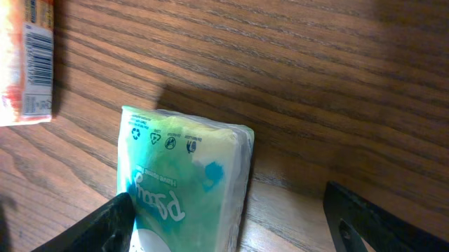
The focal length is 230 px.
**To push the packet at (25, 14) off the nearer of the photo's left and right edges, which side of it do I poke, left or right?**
right

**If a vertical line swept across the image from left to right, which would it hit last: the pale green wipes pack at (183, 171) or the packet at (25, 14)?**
the pale green wipes pack

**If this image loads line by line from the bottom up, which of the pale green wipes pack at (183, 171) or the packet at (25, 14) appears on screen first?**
the pale green wipes pack

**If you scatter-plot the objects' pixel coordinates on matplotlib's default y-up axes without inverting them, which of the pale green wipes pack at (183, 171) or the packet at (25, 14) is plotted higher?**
the pale green wipes pack

